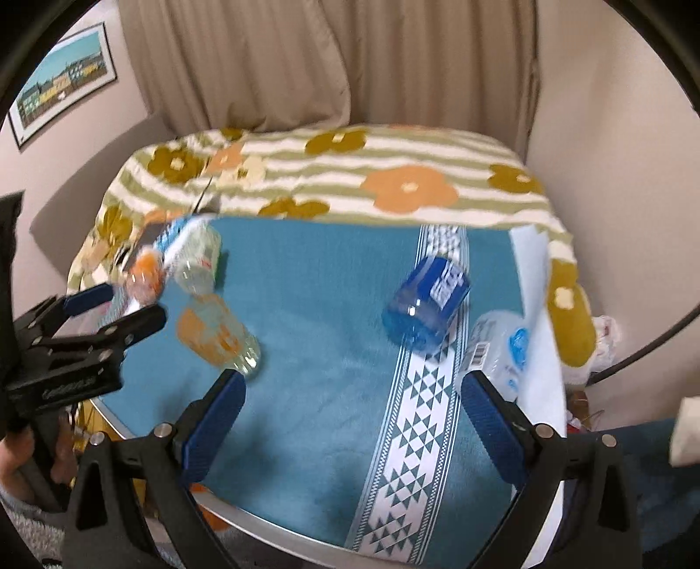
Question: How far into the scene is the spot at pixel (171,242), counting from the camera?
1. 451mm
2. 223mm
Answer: 1

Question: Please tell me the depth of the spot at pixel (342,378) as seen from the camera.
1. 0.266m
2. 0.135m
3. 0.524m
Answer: 1

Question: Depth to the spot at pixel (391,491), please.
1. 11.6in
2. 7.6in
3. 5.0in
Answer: 2

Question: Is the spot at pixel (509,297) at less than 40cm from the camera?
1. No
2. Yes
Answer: 2

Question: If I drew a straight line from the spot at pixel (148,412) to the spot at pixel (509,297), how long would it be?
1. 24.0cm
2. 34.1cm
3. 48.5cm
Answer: 3

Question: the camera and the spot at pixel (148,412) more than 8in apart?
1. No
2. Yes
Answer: 2

